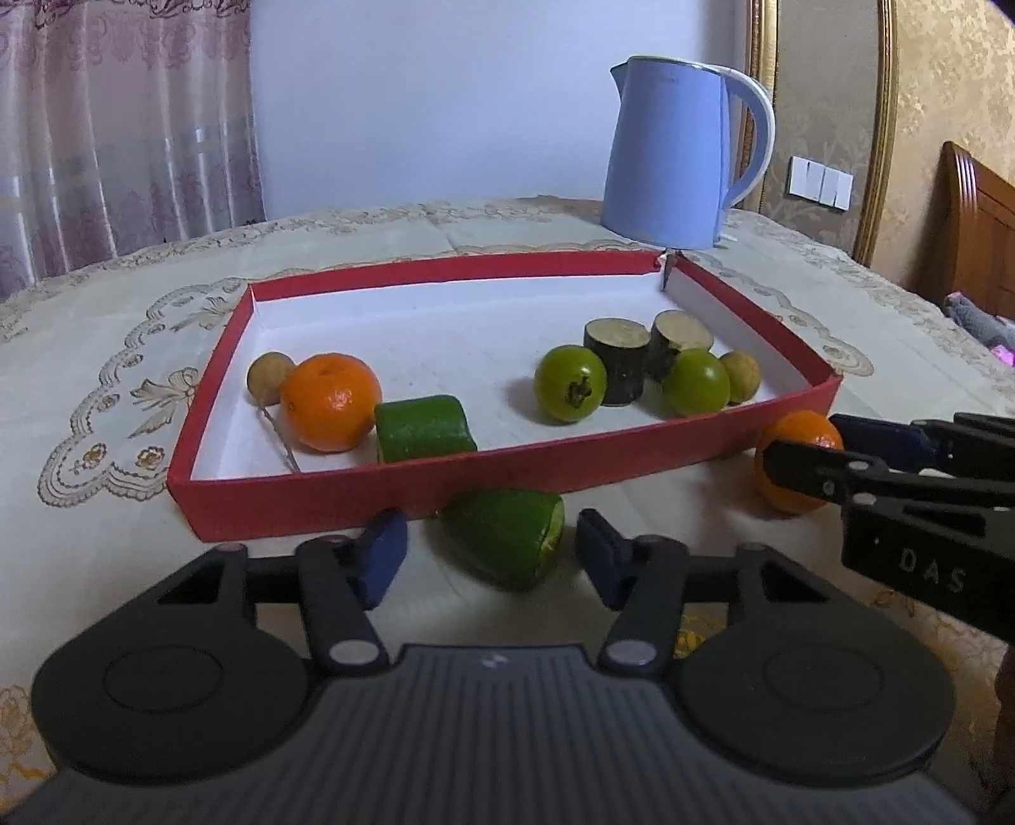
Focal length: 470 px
the red-rimmed white tray at x=467, y=327 is the destination; in depth from the camera, the orange at x=333, y=393 goes farther
Moving the red-rimmed white tray at x=467, y=327 over to the small yellow fruit at x=266, y=376 requires a horizontal shift in the frame to the left.
The move from the small yellow fruit at x=266, y=376 to the orange at x=333, y=393 in camera left/right, up/down and forward/back is 1.8 inches to the right, 0.4 inches down and 1.2 inches back.
